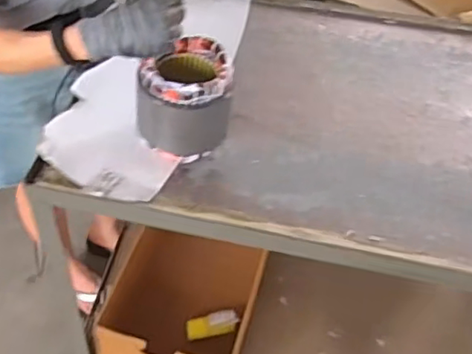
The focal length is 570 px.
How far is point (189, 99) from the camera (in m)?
0.886
